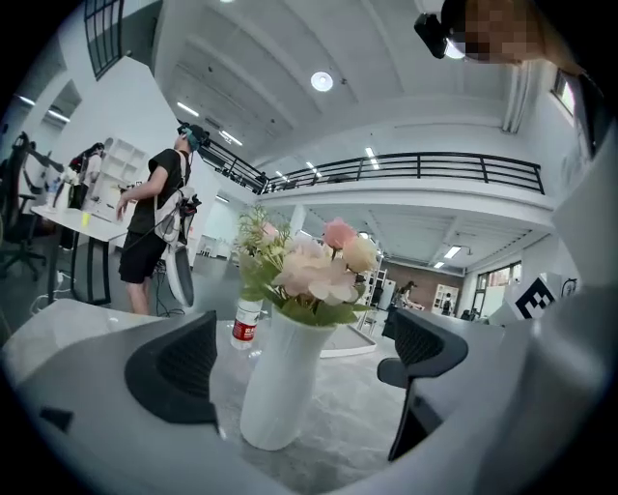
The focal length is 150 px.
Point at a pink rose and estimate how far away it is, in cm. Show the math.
Position in the image: (338, 232)
Edges: (326, 244), (345, 224)
Size in the image = sqrt((345 - 326)^2 + (244 - 224)^2) = 28 px
Actual size ≈ 2.7 cm
Distance from the camera = focal length * actual size / size in the image = 150 * 2.7 / 28 = 14.5 cm
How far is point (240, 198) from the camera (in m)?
4.957
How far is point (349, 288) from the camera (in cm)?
12.6
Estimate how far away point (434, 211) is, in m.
2.007
